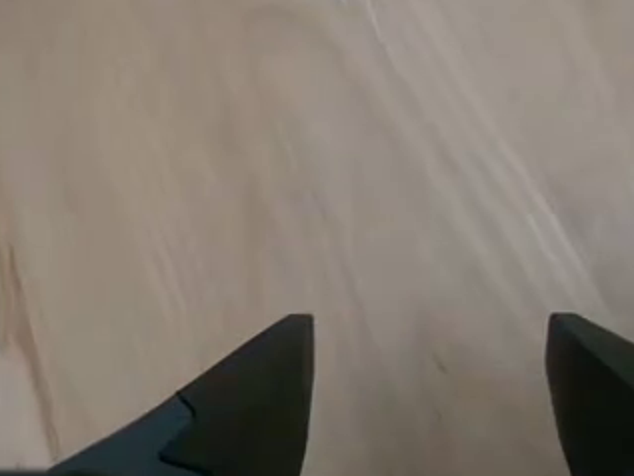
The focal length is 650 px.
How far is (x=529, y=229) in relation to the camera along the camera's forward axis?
13.1 cm

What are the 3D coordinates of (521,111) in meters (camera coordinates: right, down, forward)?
(0.044, -0.027, 0.136)

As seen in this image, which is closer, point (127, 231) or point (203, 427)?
point (203, 427)

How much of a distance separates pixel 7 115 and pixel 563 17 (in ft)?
0.55

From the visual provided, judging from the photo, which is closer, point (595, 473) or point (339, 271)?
point (595, 473)

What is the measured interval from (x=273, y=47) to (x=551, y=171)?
79mm

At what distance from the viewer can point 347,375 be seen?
14.4cm

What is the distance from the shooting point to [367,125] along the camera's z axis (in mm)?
152

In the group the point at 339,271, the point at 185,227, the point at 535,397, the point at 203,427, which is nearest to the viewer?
the point at 203,427

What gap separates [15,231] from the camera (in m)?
0.20

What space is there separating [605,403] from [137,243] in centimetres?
13.1

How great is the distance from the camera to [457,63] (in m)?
0.14

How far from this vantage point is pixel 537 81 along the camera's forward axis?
5.32 inches

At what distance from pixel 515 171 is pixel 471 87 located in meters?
0.02

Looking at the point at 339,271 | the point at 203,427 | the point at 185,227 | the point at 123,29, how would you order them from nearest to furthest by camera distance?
the point at 203,427, the point at 339,271, the point at 185,227, the point at 123,29

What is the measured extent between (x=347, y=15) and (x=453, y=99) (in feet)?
0.12

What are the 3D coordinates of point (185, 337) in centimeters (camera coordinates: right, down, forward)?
(-3.3, 2.5, 16.6)

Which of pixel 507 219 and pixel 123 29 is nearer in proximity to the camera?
pixel 507 219

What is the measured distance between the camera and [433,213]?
14.1cm

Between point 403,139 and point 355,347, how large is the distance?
0.05 metres

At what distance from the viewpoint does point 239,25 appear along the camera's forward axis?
6.87 inches

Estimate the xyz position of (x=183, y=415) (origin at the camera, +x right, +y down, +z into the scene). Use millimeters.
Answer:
(-14, 19, 71)

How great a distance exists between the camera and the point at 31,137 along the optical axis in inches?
8.00
